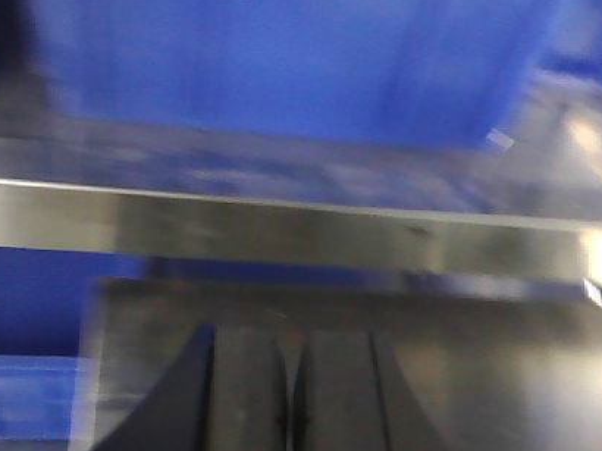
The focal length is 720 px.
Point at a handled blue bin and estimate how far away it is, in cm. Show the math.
Position in the image: (376, 21)
Edges: (33, 23), (555, 23)
Size in pixels = 555 - 33 = 522 px
True size ≈ 30.4 cm
Depth = focal length × true size / size in pixels = 720 × 30.4 / 522 = 41.9 cm
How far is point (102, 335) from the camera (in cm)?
47.9
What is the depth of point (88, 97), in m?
0.44
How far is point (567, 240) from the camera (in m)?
0.48
